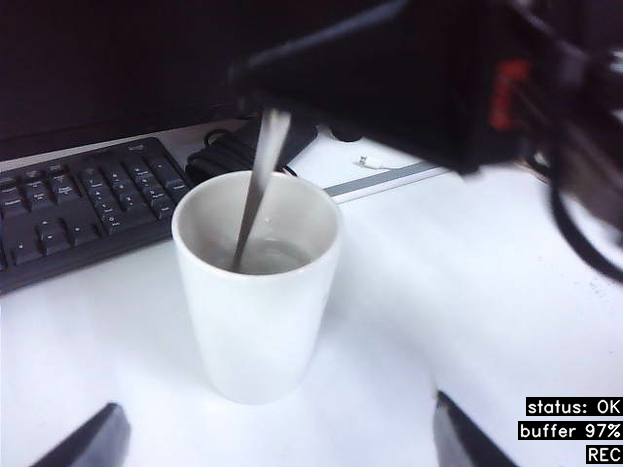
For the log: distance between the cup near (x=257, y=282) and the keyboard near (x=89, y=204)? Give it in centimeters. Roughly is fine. 23
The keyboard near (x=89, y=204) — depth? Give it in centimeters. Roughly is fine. 34
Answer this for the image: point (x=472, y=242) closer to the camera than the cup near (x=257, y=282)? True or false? False.
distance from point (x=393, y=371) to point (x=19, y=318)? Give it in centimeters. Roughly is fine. 25
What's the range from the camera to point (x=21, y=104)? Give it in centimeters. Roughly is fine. 29
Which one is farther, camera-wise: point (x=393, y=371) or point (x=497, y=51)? point (x=393, y=371)
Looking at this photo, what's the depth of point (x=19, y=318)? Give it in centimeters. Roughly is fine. 30
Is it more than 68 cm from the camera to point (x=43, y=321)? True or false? False.
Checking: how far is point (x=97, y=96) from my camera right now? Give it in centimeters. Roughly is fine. 31
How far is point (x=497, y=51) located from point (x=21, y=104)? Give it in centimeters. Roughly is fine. 29
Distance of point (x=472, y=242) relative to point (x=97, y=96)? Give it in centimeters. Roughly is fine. 33
